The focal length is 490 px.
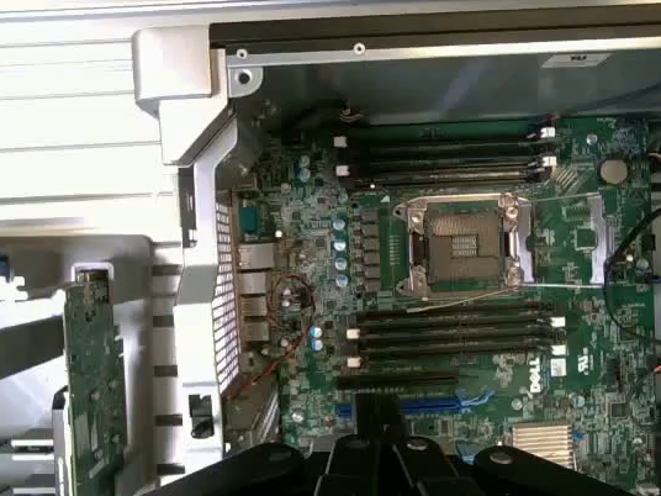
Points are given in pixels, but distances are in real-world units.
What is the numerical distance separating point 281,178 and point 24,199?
207 mm

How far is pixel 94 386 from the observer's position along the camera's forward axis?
1.052ft

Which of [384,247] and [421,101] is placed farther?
[384,247]

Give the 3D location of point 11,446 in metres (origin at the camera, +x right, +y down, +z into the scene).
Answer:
(-0.238, 0.148, 0.355)

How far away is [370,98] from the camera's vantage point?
0.292 meters

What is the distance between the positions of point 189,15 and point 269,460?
372mm

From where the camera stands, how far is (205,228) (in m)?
0.225

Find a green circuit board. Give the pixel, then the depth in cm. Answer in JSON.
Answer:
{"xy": [96, 389], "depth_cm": 32.4}

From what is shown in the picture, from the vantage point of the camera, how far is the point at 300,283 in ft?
1.176

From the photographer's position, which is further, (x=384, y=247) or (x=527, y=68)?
(x=384, y=247)

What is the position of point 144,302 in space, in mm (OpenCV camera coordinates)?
(-145, 43, 379)

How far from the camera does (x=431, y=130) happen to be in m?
0.358

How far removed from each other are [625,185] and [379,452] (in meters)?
0.337

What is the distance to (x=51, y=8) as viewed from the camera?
15.13 inches

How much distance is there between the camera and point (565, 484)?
91 millimetres

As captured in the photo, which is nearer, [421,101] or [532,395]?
[421,101]

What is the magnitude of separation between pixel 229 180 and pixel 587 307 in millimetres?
273

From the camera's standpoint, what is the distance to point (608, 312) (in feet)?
1.164

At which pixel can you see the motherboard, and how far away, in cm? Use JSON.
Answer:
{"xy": [317, 278], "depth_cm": 35.9}
